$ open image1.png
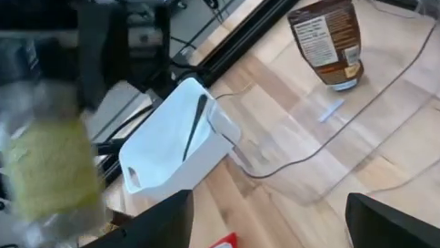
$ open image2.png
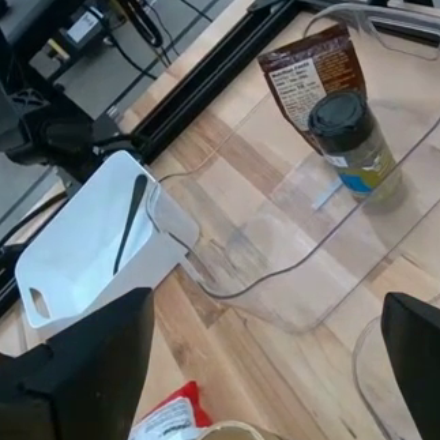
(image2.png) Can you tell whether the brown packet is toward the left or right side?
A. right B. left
A. right

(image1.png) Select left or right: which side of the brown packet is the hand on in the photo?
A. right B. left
B. left

